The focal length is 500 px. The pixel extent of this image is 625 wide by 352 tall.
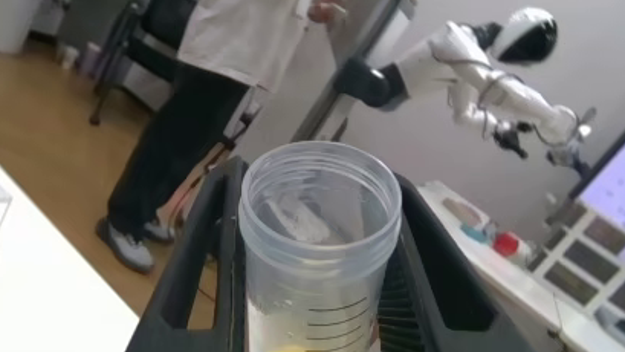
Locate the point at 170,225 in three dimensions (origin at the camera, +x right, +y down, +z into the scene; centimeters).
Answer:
(-60.9, 21.2, 206.6)

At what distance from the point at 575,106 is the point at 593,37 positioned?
365mm

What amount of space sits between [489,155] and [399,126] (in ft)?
1.838

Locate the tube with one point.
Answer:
[317,288]

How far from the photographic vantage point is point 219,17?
1341 mm

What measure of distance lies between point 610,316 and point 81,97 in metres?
2.751

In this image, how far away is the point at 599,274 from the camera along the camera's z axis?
1.630 meters

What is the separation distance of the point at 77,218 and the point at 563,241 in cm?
167.4

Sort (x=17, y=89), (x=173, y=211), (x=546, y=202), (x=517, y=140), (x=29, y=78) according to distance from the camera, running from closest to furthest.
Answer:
1. (x=517, y=140)
2. (x=173, y=211)
3. (x=17, y=89)
4. (x=29, y=78)
5. (x=546, y=202)

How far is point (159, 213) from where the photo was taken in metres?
2.112

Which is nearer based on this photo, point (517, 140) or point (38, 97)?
point (517, 140)

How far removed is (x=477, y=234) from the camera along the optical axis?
171.9 cm

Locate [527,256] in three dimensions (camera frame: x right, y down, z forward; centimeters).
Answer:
(74.1, 28.0, 177.0)

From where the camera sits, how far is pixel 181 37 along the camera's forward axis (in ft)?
9.629

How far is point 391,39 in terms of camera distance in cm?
203.3

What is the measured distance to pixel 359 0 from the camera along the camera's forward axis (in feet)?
6.216

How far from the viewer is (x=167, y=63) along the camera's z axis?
9.032 ft

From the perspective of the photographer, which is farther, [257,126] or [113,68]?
[113,68]
